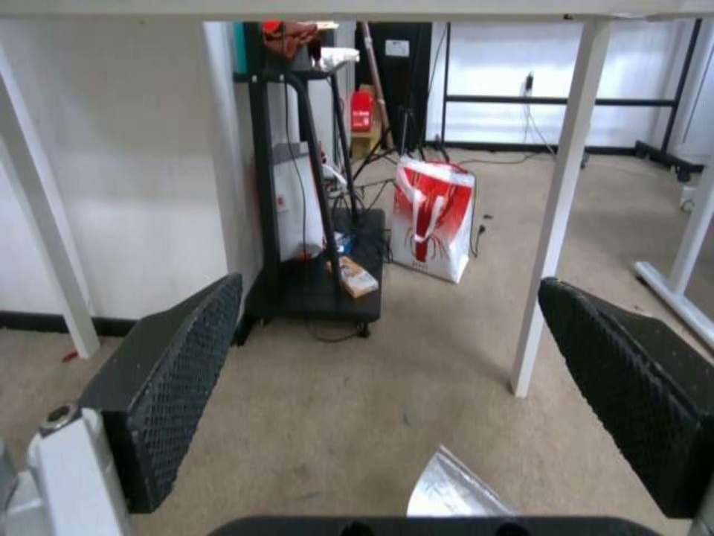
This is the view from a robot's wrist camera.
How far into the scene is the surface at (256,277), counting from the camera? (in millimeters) 1205 mm.
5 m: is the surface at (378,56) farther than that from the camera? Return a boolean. False
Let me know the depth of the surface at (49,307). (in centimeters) 109.5 cm.
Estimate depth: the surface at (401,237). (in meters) 1.379 m.
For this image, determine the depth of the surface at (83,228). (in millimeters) 982 mm.
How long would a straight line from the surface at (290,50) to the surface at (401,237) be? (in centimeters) 66.0 cm.
